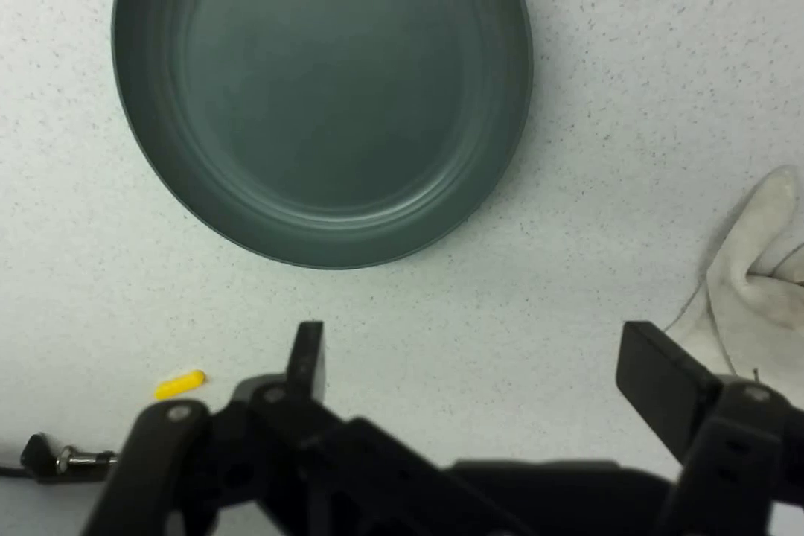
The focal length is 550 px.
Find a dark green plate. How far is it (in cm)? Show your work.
Position in the image: (326, 112)
Edge pixels: (135, 134), (519, 134)
Size in pixels = 519 - 135 = 384 px
Actual size ≈ 25.0 cm
Depth = focal length · actual size / size in pixels = 550 · 25.0 / 384 = 35.8 cm
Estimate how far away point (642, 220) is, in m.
0.387
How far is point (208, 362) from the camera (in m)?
0.504
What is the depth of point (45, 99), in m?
0.385
